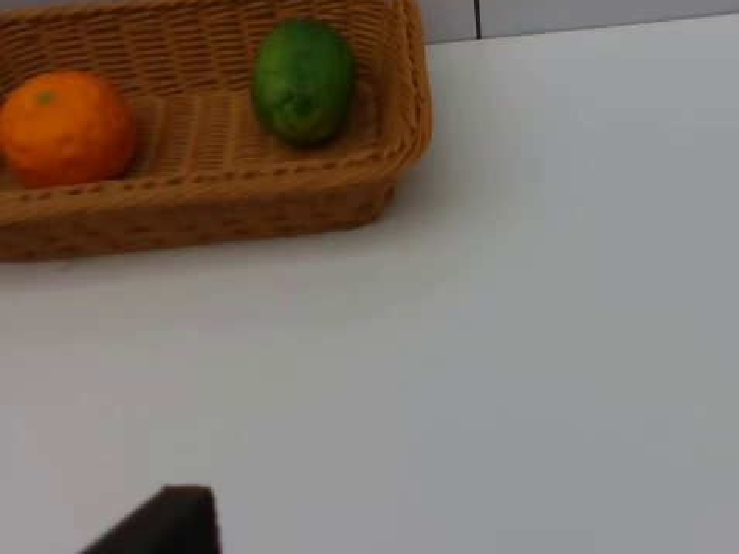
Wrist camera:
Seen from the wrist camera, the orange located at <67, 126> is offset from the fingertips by 22.0 cm left.
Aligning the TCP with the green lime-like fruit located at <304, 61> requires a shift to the left.
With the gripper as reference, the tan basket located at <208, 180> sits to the left.
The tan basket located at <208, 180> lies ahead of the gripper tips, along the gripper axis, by 33.3 cm.
